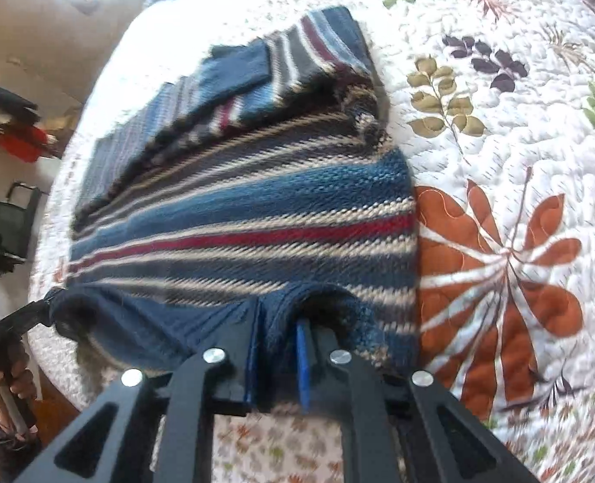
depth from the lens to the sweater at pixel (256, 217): 7.6 in
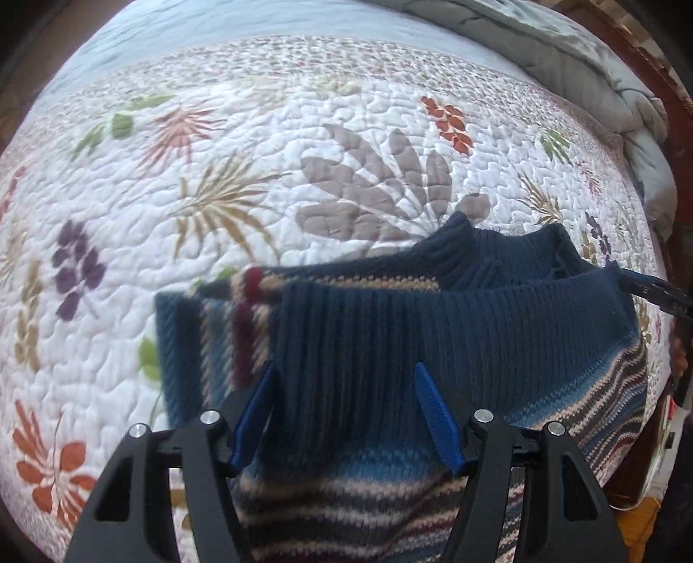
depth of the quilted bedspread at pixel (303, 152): 7.2 in
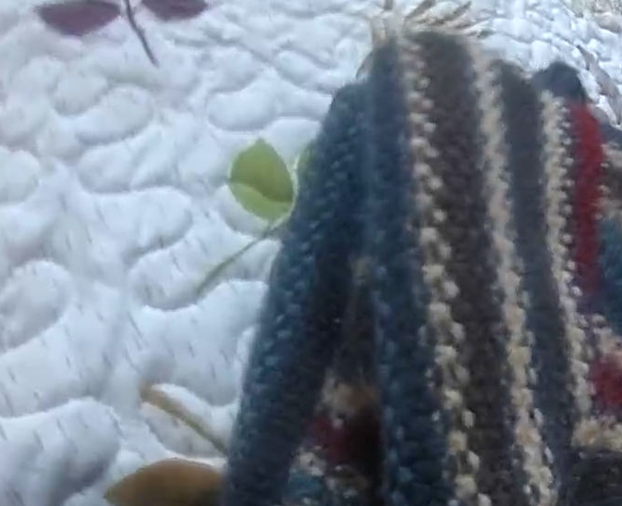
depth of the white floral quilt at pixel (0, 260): 5.3 in
